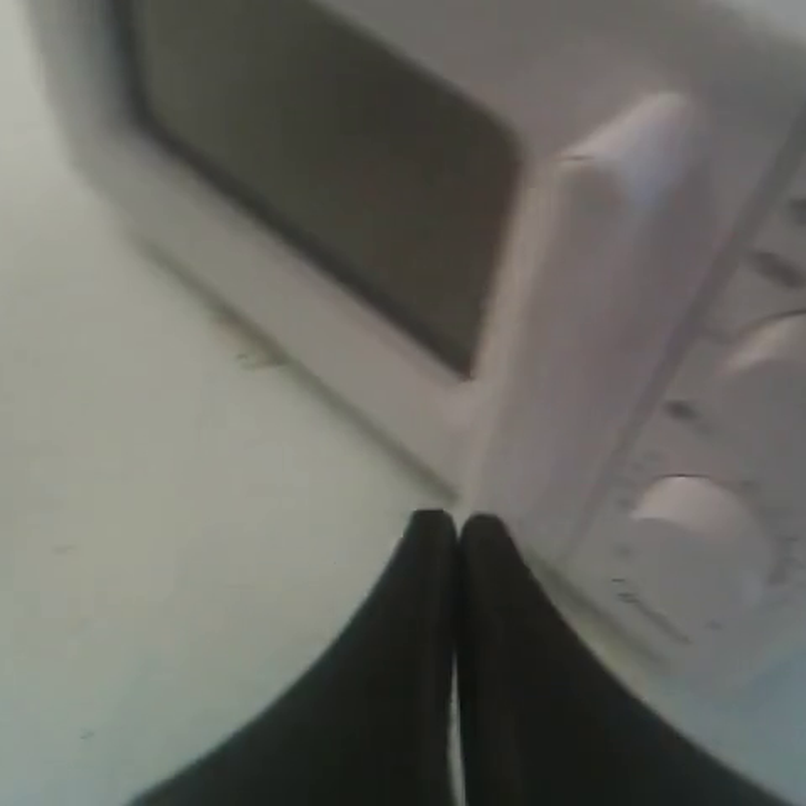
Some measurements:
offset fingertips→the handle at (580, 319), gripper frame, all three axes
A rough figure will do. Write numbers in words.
Right three centimetres; up one centimetre; forward nine centimetres.
